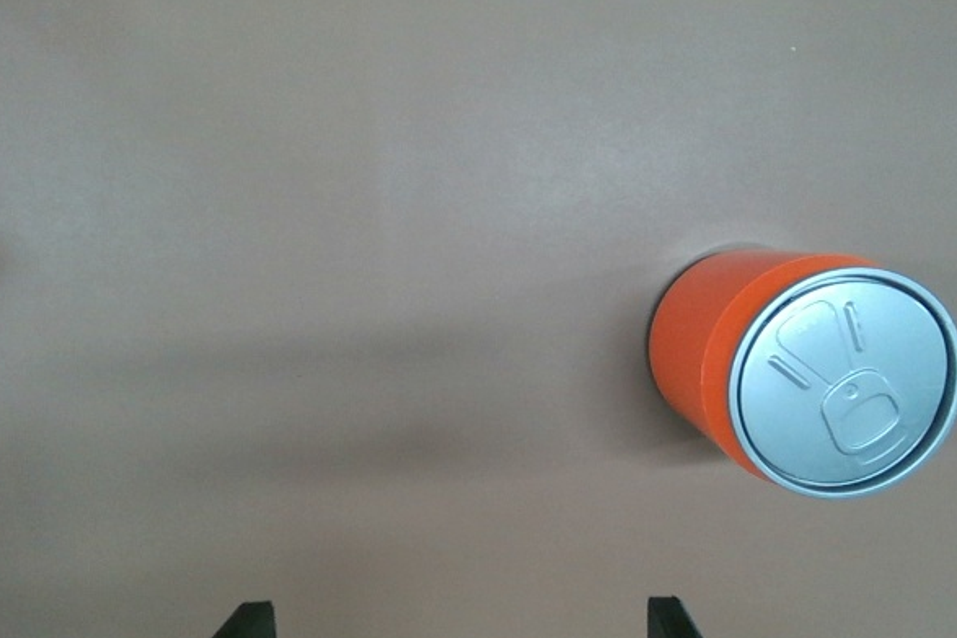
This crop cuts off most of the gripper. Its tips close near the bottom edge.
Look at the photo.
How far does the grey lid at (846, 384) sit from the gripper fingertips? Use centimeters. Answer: 37.1 centimeters
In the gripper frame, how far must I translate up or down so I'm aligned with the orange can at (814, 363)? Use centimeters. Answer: up 3.8 centimeters
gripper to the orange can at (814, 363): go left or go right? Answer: right
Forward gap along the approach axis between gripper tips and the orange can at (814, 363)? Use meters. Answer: 0.273 meters
